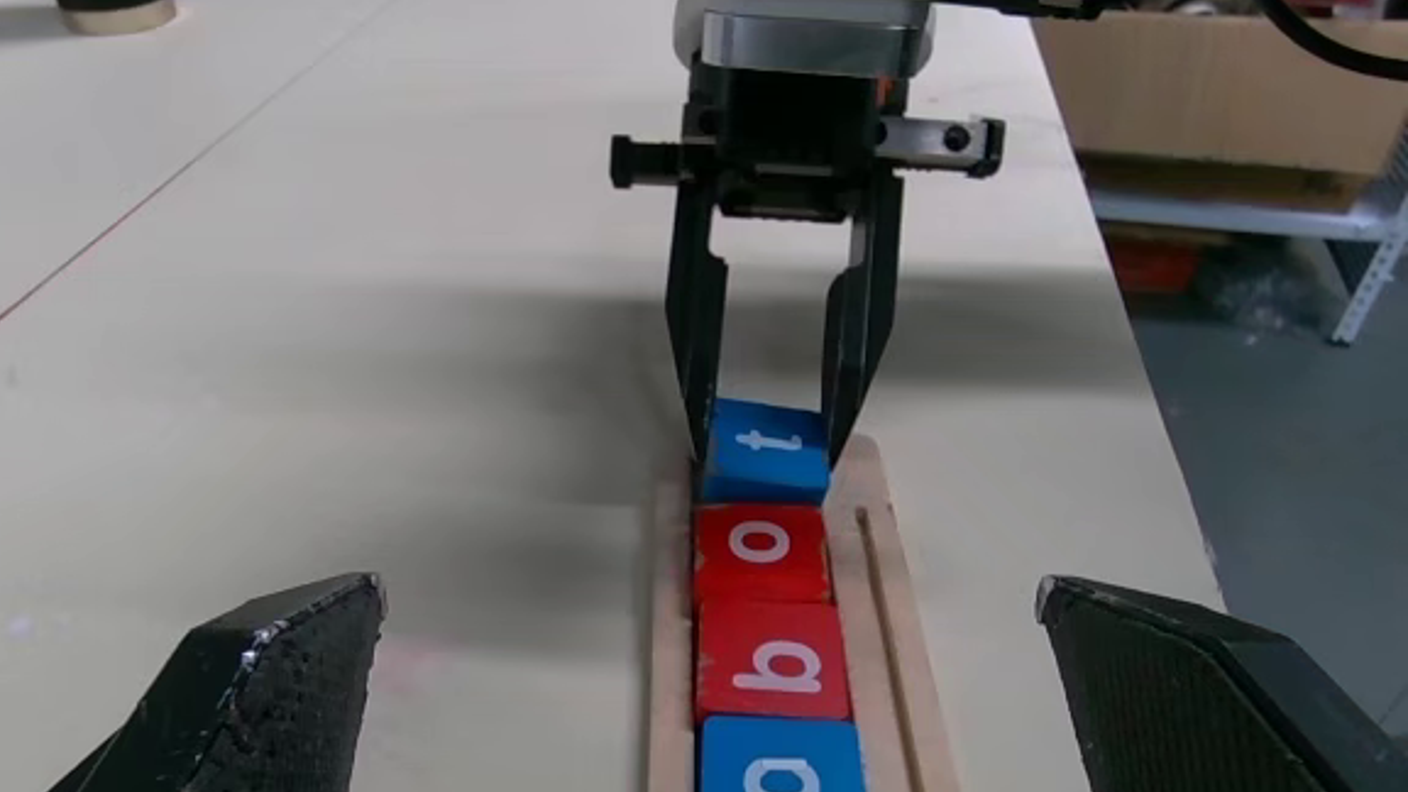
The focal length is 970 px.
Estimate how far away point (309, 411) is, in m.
0.289
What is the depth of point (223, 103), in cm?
48.9
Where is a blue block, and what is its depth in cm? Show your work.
Position in the image: (781, 785)
Opposite edges: (701, 787), (864, 790)
Size in the image = sqrt((864 - 701)**2 + (790 - 787)**2) = 163 px
Actual size ~ 3.1 cm
Depth = focal length * actual size / size in the image = 970 * 3.1 / 163 = 18.4 cm
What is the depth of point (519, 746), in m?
0.201
